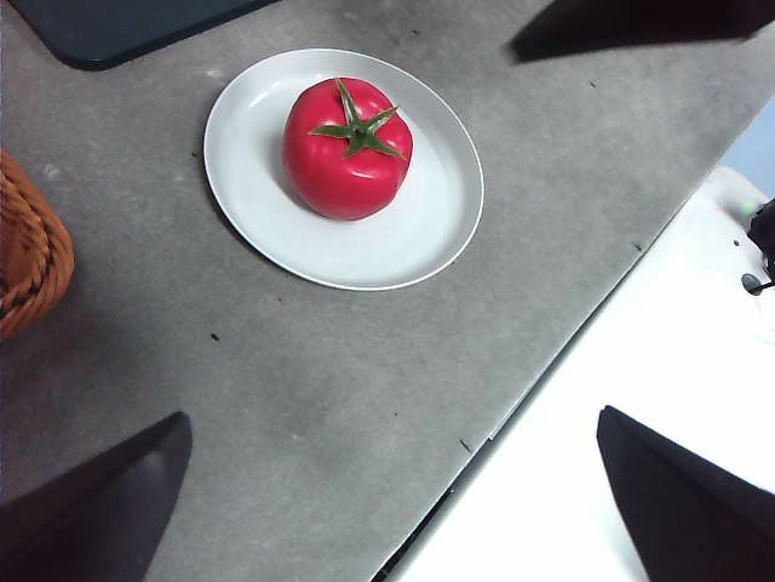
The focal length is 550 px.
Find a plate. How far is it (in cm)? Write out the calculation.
Pixel: (244, 158)
Opposite edges: (214, 105), (472, 234)
Apparent size = √((472 − 214)² + (234 − 105)²) = 288 px
Physical size ≈ 18.8 cm
Distance from the camera = focal length × physical size / apparent size = 550 × 18.8 / 288 = 35.9 cm
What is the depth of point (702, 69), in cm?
55.9
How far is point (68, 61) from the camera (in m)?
0.347
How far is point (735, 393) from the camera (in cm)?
40.8
